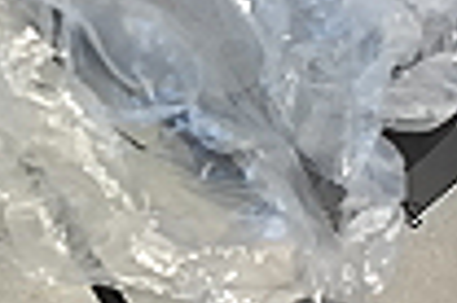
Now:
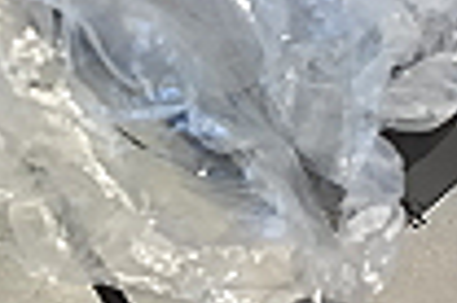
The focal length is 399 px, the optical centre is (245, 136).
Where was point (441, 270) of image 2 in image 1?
[438, 270]
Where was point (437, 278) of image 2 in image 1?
[434, 279]
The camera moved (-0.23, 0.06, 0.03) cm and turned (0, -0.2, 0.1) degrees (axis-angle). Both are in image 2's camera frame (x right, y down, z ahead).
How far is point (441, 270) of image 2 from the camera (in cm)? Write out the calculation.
Match in image 1: (438, 270)
Lens distortion: small
Without the rotation = (438, 270) rotated by (0, 0.2, -0.1) degrees = (440, 270)
Disparity in x = 440 - 441 = -1 px, too small to triangulate
Depth ≈ 119.7 cm
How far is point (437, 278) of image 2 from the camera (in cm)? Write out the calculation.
Match in image 1: (434, 279)
Lens distortion: small
Without the rotation = (434, 279) rotated by (0, 0.2, -0.1) degrees = (436, 279)
Disparity in x = 436 - 437 = -1 px, too small to triangulate
Depth ≈ 120.6 cm
